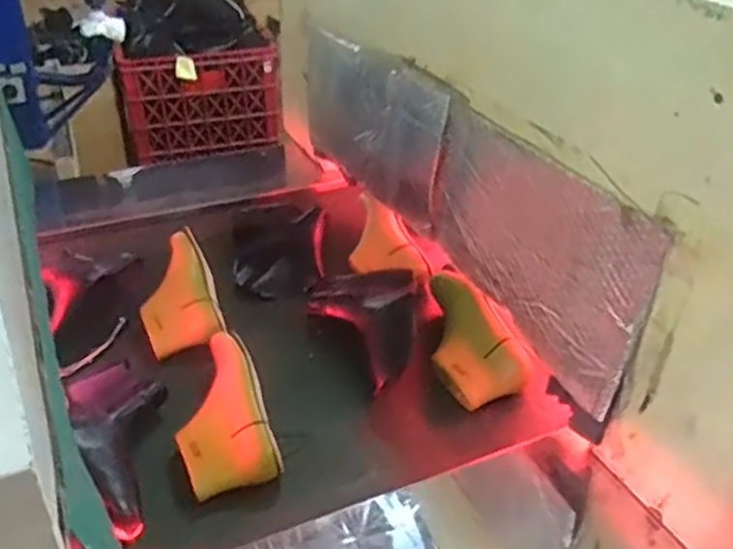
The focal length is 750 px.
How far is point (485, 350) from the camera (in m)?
1.03
